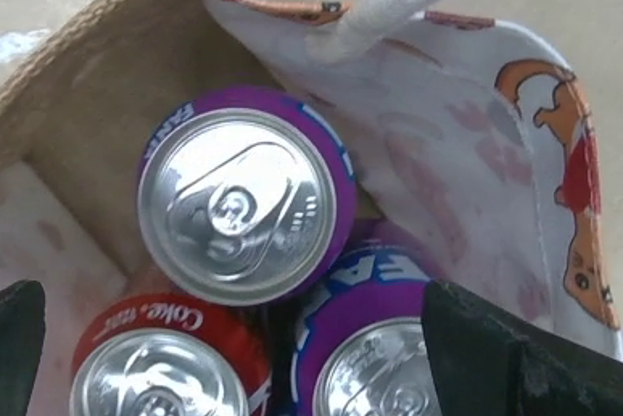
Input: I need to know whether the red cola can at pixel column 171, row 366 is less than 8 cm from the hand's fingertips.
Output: Yes.
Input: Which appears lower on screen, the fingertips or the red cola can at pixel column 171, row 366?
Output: The red cola can at pixel column 171, row 366.
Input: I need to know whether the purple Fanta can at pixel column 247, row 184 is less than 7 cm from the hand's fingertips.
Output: Yes.
